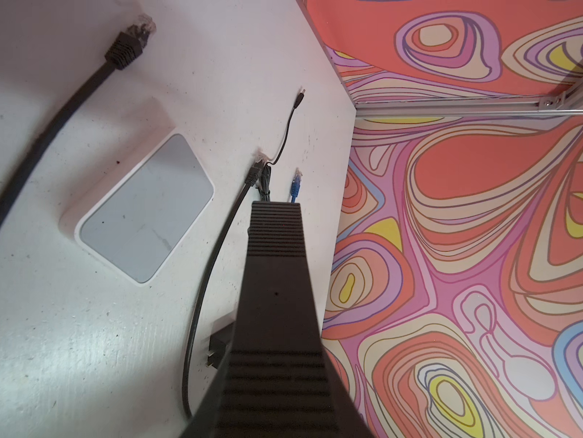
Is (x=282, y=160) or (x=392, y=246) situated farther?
(x=392, y=246)

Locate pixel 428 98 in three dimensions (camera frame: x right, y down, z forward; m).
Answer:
(0.367, -0.304, 0.682)

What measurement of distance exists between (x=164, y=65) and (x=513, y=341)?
33.86 inches

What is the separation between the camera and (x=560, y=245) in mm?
594

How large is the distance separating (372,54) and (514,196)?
0.468 meters

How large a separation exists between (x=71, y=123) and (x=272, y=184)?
25.1 centimetres

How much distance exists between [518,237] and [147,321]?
78.8cm

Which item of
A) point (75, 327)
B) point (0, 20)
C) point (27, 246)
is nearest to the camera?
point (0, 20)

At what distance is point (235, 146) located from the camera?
0.282 meters

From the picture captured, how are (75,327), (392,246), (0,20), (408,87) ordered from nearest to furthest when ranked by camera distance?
(0,20) → (75,327) → (408,87) → (392,246)

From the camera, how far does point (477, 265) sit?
65.6 cm

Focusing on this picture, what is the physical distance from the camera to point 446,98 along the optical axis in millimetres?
665

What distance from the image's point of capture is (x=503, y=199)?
0.637m

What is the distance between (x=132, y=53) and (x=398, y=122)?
2.417 feet

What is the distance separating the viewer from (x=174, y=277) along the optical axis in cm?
23.3

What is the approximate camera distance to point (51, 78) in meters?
0.131

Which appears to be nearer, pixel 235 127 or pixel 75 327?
pixel 75 327

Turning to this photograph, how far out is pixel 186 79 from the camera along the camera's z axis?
0.210 metres

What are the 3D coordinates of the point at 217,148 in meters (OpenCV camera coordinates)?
(-0.080, -0.071, 0.256)

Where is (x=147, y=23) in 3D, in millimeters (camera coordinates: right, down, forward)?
(-108, -135, 172)

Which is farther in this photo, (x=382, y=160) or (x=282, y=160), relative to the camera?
(x=382, y=160)

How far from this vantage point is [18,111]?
0.121m

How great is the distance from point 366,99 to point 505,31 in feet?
1.094
